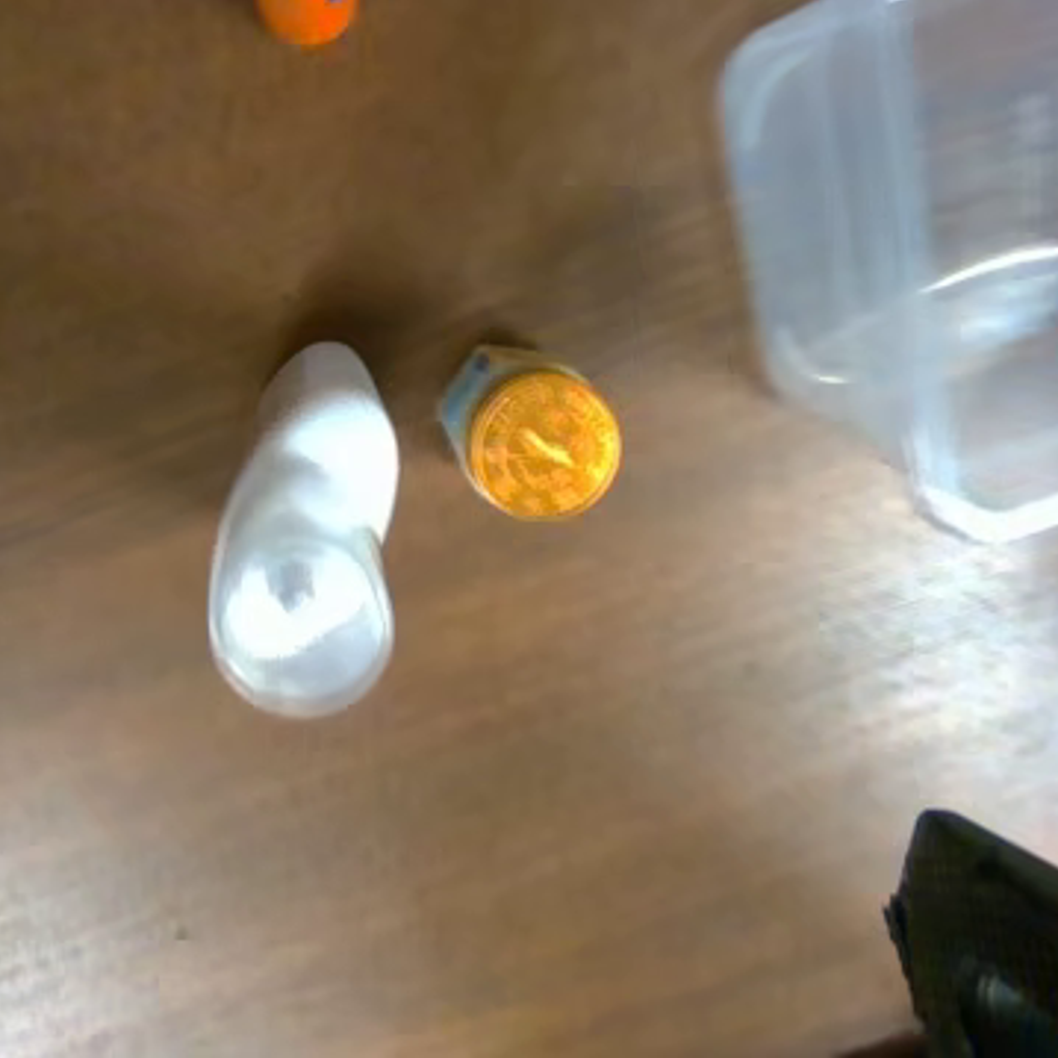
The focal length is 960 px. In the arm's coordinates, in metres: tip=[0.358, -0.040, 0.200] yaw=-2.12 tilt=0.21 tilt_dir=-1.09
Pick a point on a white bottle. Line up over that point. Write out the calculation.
White bottle: at (305, 534)
Going straight down, the gripper lands at: (393, 604)
Error right in the picture ≈ -0.015 m
Error up in the picture ≈ 0.012 m
Picture right, in the arm's axes = (cos(yaw), sin(yaw)) = (cos(-2.12), sin(-2.12)) = (-0.522, -0.853)
Picture up, in the arm's axes = (-sin(yaw), cos(yaw)) = (0.853, -0.522)
Move = error right × picture right + error up × picture up = -0.015 × (-0.522, -0.853) + 0.012 × (0.853, -0.522) = (0.018, 0.007) m
Goal = tip + move = (0.358, -0.040) + (0.018, 0.007) = (0.376, -0.033) m
Length of the move = √(0.018² + 0.007²) = 0.019 m
Lined up before moving (within 0.02 m)? 0.019 < 0.02, so yes
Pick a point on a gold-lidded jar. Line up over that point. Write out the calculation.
Gold-lidded jar: at (531, 440)
Going straight down, the gripper lands at: (393, 604)
Error right in the picture ≈ 0.040 m
Error up in the picture ≈ 0.014 m
Picture right, in the arm's axes = (cos(yaw), sin(yaw)) = (cos(-2.12), sin(-2.12)) = (-0.522, -0.853)
Picture up, in the arm's axes = (-sin(yaw), cos(yaw)) = (0.853, -0.522)
Move = error right × picture right + error up × picture up = 0.040 × (-0.522, -0.853) + 0.014 × (0.853, -0.522) = (-0.009, -0.041) m
Goal = tip + move = (0.358, -0.040) + (-0.009, -0.041) = (0.349, -0.081) m
Length of the move = √((-0.009)² + (-0.041)²) = 0.042 m
Lined up before moving (within 0.02 m)? 0.042 ≥ 0.02, so no
